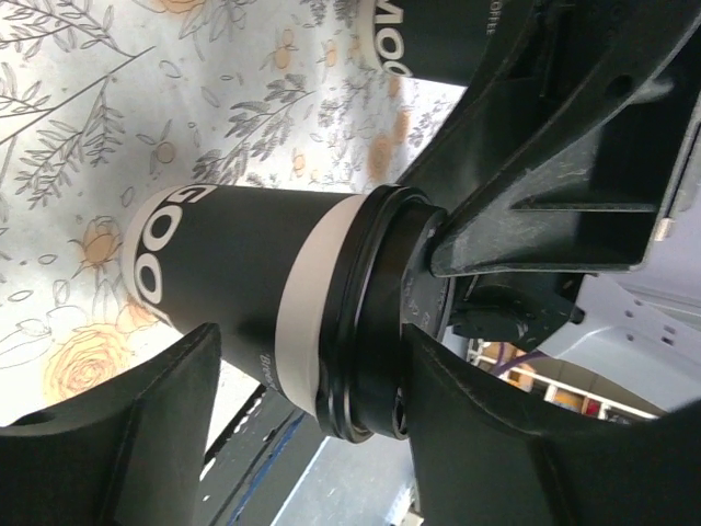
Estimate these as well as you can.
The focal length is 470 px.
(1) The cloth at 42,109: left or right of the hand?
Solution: Left.
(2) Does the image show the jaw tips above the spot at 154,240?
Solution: No.
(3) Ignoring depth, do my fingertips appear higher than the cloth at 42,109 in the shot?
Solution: No.
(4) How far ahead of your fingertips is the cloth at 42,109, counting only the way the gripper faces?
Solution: 5.9 centimeters.
